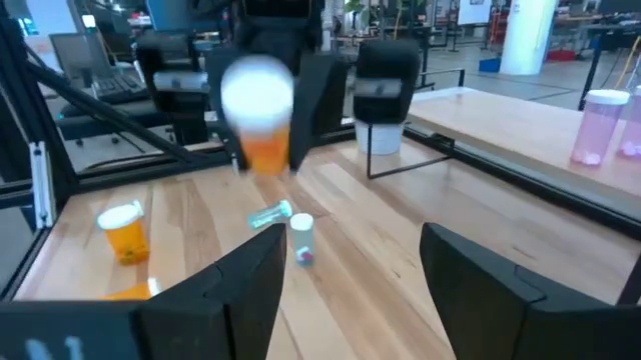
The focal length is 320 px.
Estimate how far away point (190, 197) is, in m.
0.580
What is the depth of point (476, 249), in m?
0.083
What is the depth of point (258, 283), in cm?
7.4
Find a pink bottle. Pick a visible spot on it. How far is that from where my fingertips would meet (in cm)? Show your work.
Where the fingertips would meet: pixel (355, 236), depth ~ 10.9 cm
Pink bottle: pixel (606, 101), depth ~ 26.3 cm
Ahead = object depth - fingertip depth = 26.3 - 10.9 = 15.4 cm
Right of the fingertips ~ 22.2 cm
Down from the fingertips ~ -8.5 cm
Straight-line distance = sqrt(ahead**2 + right**2 + down**2) = sqrt(15.4**2 + 22.2**2 + (-8.5)**2) = 28.3 cm
